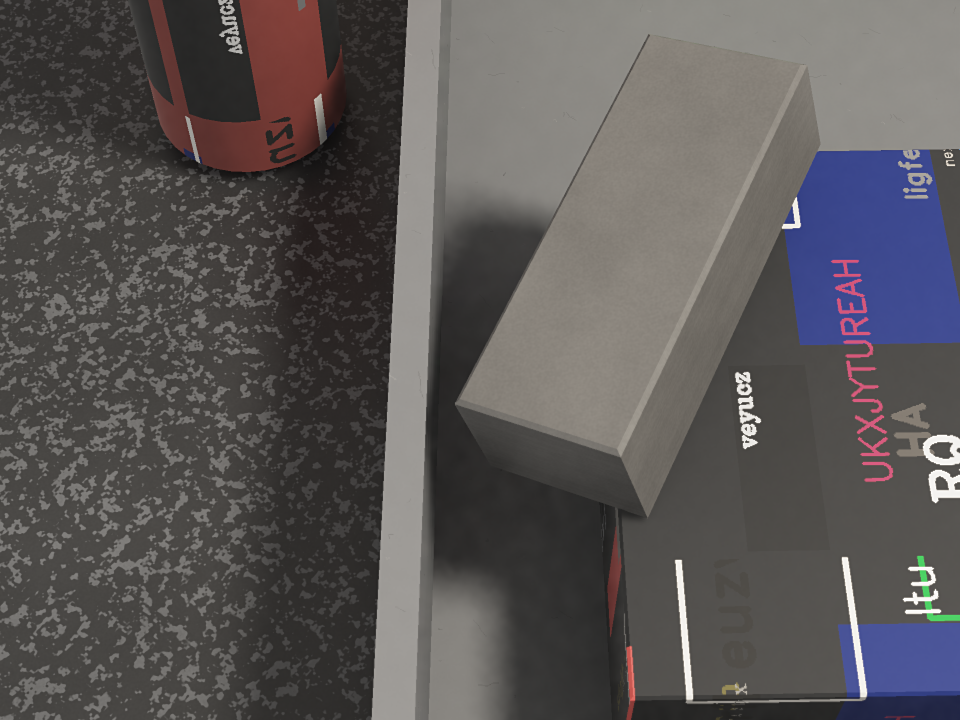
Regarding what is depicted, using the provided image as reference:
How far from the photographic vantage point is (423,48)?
1.635ft

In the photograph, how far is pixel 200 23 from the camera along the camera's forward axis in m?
0.50

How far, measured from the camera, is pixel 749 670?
409mm

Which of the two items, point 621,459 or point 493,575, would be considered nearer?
point 621,459

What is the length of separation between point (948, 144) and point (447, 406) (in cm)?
19.6

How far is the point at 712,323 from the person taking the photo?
433mm

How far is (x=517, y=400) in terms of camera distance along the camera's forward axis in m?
0.41

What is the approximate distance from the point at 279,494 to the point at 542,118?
0.16 meters

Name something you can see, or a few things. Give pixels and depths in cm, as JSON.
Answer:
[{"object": "block", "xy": [644, 273], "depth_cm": 42.4}]

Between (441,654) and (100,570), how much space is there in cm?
10.4

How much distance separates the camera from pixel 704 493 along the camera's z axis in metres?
0.43

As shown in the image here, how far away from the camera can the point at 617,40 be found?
595mm

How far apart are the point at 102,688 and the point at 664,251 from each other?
0.654 ft

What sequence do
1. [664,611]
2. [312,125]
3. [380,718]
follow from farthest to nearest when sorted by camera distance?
1. [312,125]
2. [664,611]
3. [380,718]

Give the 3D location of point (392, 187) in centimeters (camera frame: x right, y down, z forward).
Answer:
(-2.9, -5.8, 56.6)

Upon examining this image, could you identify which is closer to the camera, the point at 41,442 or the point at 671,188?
the point at 671,188

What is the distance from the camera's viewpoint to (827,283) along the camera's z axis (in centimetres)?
46.9

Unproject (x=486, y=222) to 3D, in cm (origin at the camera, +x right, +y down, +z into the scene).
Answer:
(0.2, -4.5, 55.4)
